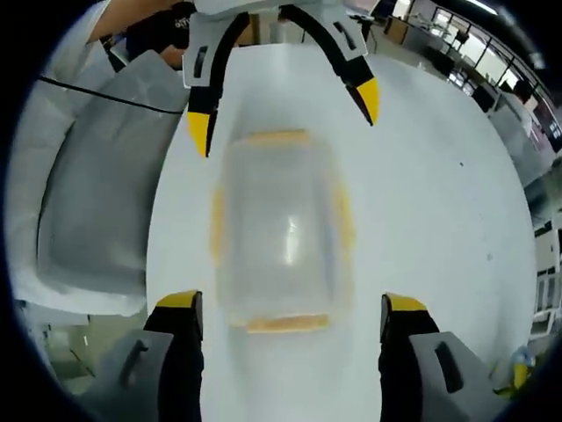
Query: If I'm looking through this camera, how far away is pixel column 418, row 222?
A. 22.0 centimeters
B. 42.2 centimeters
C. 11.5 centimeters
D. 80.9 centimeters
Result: A. 22.0 centimeters
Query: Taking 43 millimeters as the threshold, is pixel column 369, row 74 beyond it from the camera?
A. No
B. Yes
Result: B. Yes
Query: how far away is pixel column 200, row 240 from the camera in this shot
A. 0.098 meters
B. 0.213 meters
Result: B. 0.213 meters
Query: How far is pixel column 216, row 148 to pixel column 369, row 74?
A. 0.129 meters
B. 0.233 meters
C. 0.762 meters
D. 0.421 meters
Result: B. 0.233 meters
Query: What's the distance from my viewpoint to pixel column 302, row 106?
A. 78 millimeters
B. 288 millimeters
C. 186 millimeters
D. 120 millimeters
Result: B. 288 millimeters
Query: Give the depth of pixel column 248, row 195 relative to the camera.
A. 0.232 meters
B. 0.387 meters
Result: A. 0.232 meters
